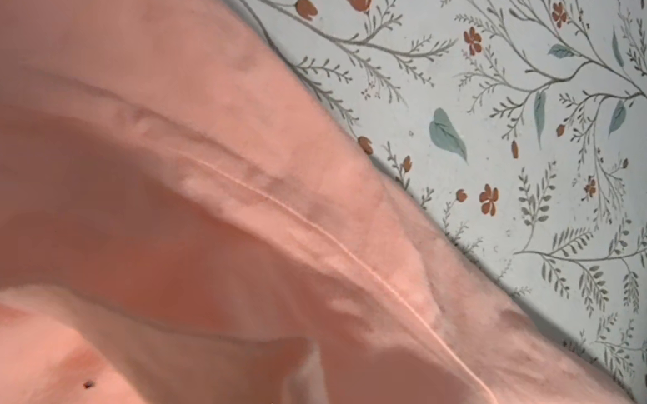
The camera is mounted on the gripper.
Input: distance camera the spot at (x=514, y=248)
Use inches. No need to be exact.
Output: 13
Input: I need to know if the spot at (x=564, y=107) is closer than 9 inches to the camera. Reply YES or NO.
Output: NO
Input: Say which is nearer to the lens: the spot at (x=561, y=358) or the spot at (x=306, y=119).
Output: spot at (x=306, y=119)
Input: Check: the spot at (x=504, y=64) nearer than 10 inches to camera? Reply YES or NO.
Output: NO
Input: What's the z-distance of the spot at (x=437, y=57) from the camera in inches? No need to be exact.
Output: 11
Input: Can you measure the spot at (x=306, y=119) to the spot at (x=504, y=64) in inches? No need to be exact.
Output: 6
